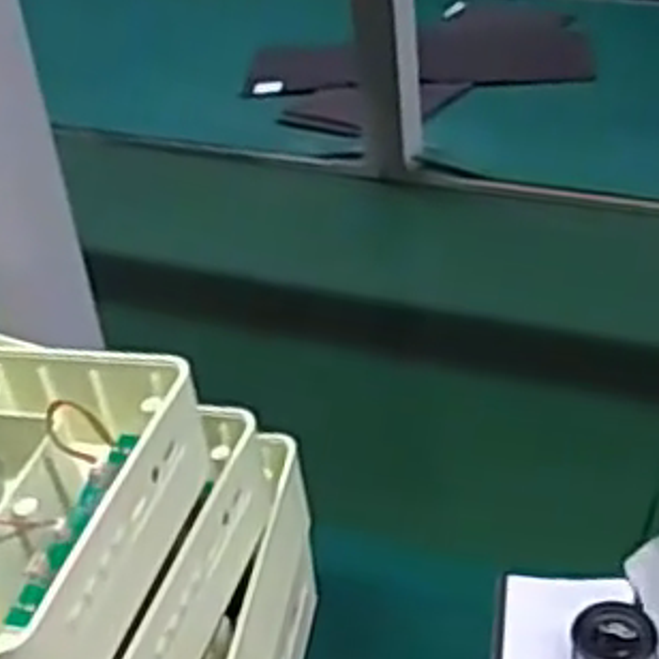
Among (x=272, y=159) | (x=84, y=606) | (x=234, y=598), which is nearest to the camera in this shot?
(x=84, y=606)

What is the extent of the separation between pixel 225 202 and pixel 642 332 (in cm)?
37.7

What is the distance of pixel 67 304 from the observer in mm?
622

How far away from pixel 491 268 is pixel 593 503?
1.291 feet

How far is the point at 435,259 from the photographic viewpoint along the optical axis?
107.4 cm

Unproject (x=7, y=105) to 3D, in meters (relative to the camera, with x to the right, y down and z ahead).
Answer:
(-0.148, -0.102, 0.574)

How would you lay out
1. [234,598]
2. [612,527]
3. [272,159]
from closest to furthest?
1. [234,598]
2. [612,527]
3. [272,159]

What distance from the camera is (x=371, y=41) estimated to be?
0.941 meters

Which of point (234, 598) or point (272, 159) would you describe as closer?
point (234, 598)

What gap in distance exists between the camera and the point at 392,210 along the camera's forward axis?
3.470 ft

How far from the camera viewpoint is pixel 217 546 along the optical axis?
472 mm

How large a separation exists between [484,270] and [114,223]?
0.326m

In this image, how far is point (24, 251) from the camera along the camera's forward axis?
602 mm

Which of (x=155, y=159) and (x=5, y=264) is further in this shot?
(x=155, y=159)

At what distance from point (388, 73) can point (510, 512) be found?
0.385 metres

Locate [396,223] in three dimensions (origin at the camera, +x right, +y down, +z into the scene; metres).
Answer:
(0.059, -0.092, 1.064)

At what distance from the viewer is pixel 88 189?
1.060m

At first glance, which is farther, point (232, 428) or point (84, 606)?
point (232, 428)

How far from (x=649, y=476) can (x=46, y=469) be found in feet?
1.312

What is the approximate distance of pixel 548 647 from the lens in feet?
1.817

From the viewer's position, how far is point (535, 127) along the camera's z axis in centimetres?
106.5

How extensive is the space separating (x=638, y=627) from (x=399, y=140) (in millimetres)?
540

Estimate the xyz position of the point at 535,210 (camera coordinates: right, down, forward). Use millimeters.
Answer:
(177, -101, 1039)
